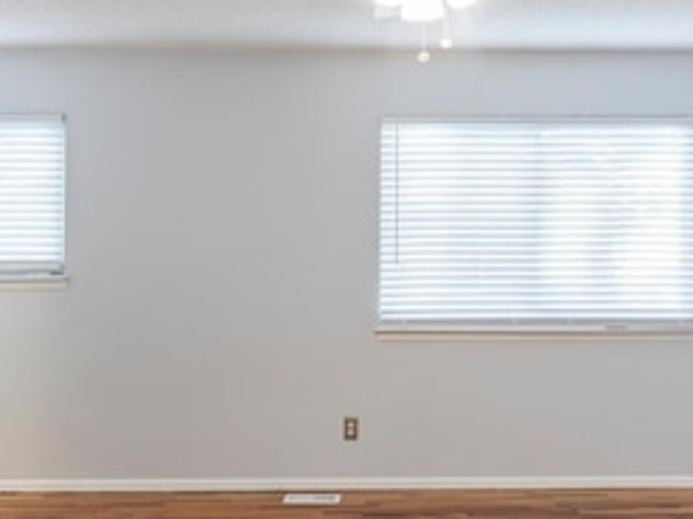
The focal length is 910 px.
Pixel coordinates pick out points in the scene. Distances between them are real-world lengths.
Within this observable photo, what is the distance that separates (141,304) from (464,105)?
1930 millimetres

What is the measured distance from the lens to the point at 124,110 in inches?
184

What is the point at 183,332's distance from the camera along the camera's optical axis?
15.3 feet

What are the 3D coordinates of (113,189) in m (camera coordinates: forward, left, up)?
(4.67, 1.17, 0.36)

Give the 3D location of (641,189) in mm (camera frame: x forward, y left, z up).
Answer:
(4571, -1523, 362)

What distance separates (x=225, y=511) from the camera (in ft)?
13.9

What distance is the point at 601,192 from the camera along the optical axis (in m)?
4.57

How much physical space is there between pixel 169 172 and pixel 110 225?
40cm

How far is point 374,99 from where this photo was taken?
4630 mm

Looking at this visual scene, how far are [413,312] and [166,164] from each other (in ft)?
4.81

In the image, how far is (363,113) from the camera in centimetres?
463

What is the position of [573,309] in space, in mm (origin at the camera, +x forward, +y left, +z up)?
(4589, -1174, -259)

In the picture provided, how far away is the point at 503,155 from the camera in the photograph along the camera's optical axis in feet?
15.1

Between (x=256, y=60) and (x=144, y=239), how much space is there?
1.08 m

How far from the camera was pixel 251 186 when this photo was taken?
4.65 m

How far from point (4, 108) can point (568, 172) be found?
2.88 meters

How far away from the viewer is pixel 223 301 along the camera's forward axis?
15.3ft

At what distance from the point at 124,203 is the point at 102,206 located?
112mm
